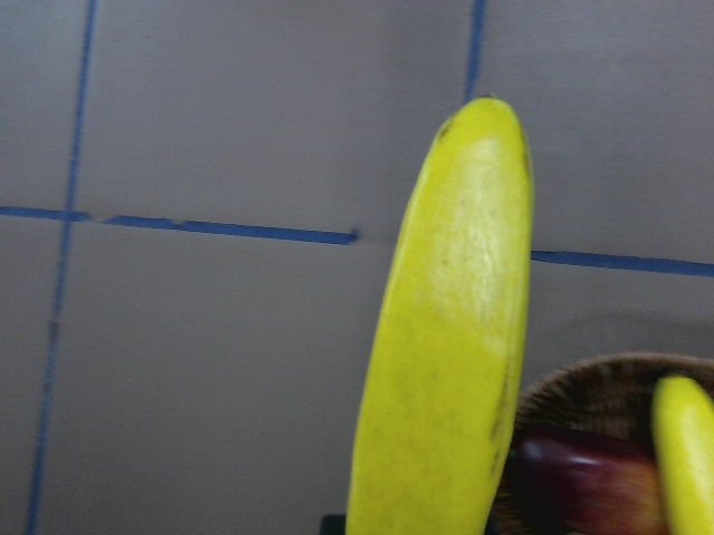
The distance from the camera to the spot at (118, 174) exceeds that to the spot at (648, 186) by thirteen centimetres.
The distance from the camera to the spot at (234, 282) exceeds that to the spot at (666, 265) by ten centimetres.
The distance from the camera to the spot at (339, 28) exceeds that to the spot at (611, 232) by seven centimetres.
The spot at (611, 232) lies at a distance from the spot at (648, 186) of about four centimetres.
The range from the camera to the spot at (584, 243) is thirty-nine centimetres.
